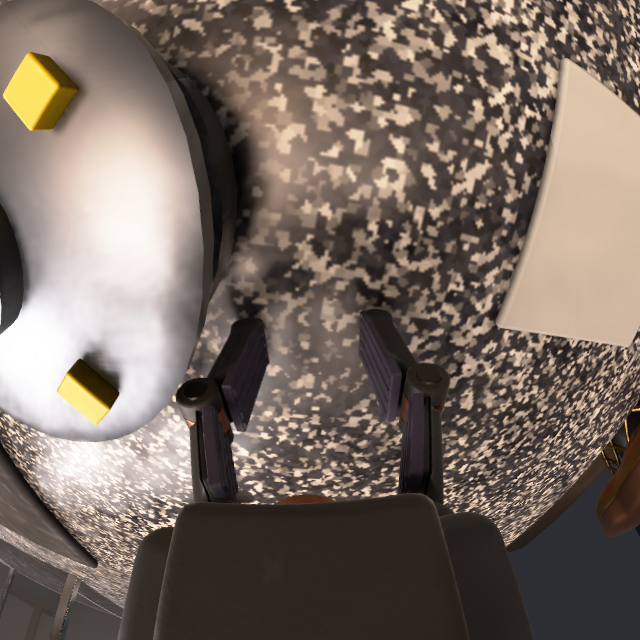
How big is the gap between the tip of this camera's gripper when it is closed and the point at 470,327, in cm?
8.0

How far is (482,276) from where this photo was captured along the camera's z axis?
5.37 inches

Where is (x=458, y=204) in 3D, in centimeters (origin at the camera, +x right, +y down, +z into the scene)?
(5.7, -4.8, 12.1)

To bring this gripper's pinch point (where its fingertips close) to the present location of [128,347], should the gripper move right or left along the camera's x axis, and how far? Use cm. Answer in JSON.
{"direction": "left", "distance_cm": 4.6}

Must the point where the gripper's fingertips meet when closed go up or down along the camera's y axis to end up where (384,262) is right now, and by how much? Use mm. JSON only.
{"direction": "up", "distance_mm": 38}

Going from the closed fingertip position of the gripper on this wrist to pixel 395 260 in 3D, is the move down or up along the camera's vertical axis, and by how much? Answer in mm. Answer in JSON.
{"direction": "up", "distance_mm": 39}

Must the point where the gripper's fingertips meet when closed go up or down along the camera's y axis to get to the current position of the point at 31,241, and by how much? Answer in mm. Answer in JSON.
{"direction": "up", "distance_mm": 34}

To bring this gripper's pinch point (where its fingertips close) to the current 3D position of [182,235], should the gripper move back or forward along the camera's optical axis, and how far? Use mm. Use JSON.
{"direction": "back", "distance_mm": 72}

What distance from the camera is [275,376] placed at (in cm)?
15.7

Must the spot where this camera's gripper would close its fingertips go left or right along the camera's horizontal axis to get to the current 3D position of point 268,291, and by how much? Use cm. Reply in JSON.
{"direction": "left", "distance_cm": 1.8}

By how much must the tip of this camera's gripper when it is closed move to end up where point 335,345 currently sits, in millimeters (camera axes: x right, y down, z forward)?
(11, -2, 15)

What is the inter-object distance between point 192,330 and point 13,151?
6.8 centimetres

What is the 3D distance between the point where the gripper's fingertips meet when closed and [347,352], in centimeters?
2.3

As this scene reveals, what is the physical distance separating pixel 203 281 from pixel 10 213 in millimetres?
59

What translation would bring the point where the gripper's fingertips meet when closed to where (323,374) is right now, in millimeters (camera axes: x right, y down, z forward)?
(5, 13, 22)

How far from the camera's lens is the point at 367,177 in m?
0.115

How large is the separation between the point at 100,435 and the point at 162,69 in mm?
114

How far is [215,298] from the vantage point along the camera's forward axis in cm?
13.6

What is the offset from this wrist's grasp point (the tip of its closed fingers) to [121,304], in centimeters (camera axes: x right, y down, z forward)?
(-4.4, -1.7, -6.8)

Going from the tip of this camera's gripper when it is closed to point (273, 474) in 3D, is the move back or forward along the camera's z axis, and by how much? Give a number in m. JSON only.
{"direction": "forward", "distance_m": 0.061}
